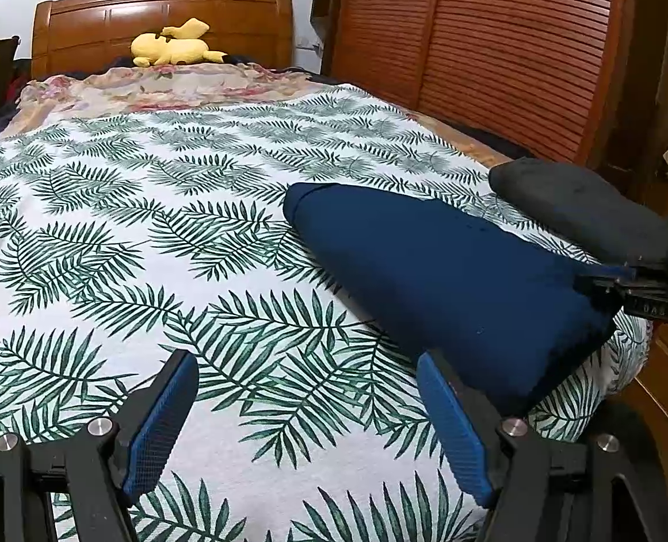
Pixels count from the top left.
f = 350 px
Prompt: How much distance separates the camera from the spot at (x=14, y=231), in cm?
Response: 32 centimeters

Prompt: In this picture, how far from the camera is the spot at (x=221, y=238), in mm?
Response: 384 millimeters

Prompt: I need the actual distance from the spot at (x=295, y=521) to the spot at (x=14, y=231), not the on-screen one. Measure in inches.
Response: 18 inches

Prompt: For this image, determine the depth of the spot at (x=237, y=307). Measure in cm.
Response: 29 centimeters

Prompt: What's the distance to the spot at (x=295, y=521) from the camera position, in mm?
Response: 157 millimeters

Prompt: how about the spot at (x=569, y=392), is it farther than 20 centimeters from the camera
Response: Yes

